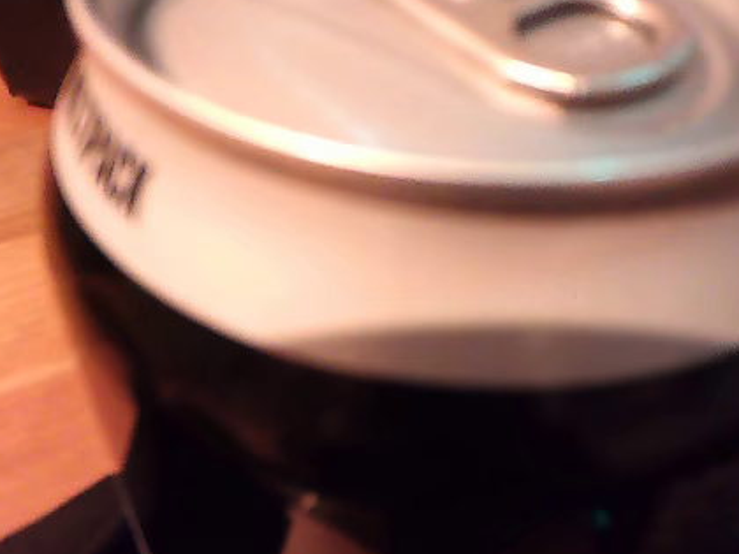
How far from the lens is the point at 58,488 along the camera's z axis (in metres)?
0.15

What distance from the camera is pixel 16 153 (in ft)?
0.76

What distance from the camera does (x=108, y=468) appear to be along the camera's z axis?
15.6 centimetres

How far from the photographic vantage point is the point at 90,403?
0.543ft

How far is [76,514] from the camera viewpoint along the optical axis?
55 mm

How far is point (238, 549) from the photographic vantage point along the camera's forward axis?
0.161ft

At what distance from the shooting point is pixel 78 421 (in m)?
0.16

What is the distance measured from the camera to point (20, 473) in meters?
0.15
